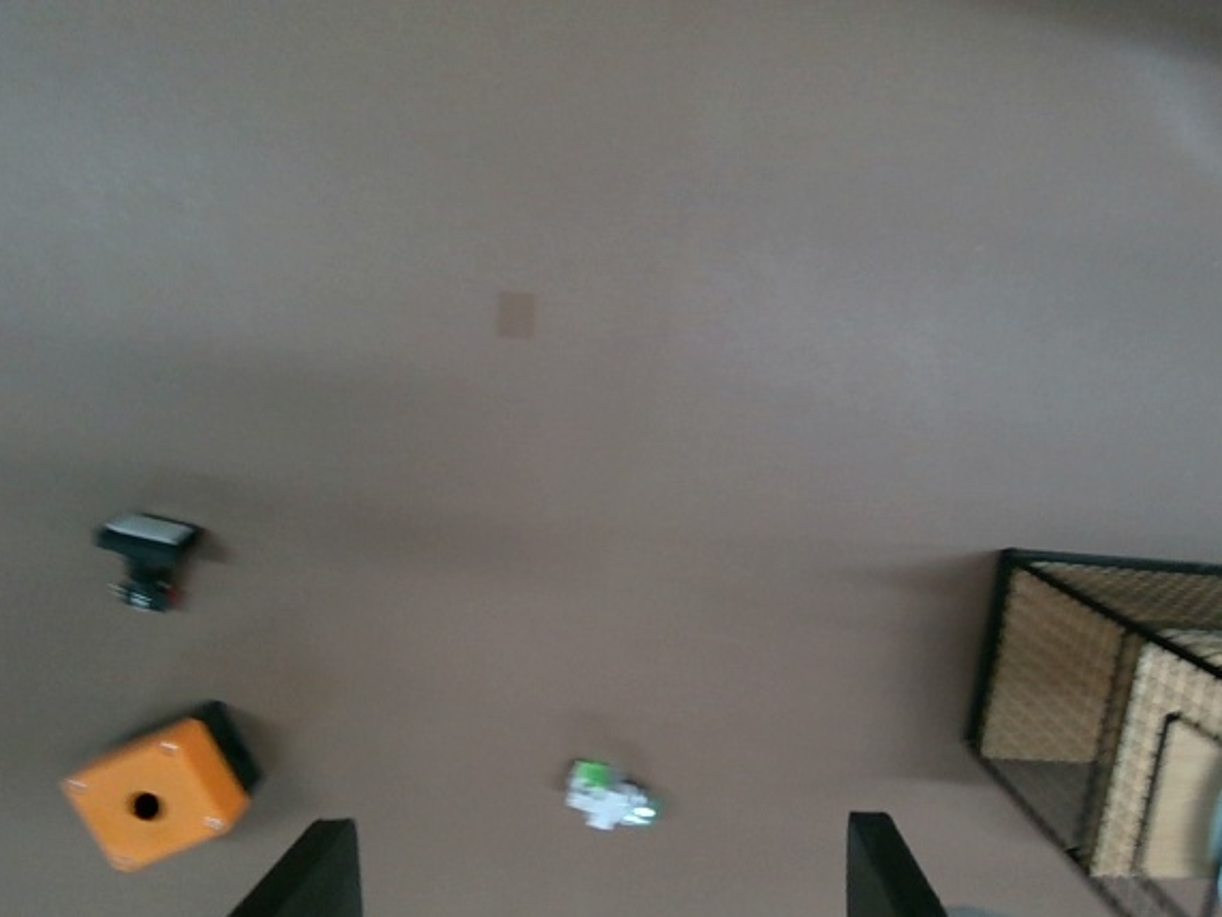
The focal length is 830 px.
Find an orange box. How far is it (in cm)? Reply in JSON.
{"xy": [157, 785], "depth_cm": 53.2}
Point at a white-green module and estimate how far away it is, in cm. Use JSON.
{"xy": [614, 796], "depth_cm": 58.9}
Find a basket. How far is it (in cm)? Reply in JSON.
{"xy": [1084, 706], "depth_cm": 52.1}
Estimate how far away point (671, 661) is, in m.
0.60
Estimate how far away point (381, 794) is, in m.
0.61
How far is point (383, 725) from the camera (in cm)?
60.2
